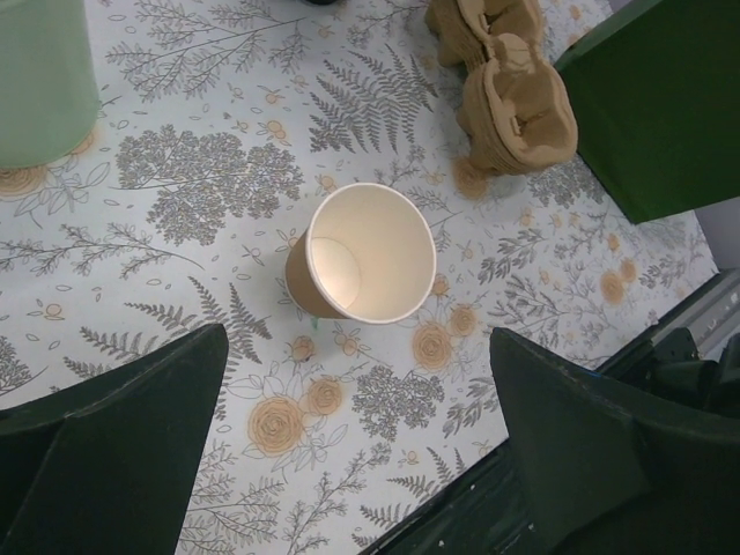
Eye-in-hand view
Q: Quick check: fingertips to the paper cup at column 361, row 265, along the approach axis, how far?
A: 160 mm
